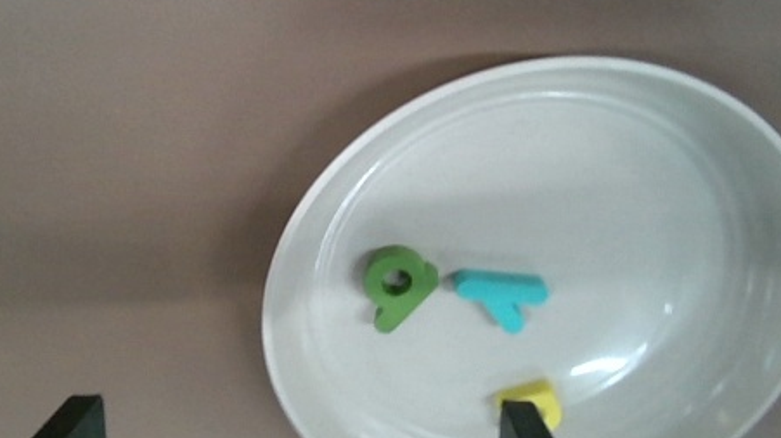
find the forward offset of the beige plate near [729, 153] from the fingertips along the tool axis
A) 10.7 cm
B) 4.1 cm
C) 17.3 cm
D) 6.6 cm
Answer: D
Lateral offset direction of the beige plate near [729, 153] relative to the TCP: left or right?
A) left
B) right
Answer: B
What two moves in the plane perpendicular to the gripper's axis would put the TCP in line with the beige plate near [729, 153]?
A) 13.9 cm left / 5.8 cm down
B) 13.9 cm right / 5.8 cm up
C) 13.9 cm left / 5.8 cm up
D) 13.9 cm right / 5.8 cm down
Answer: B
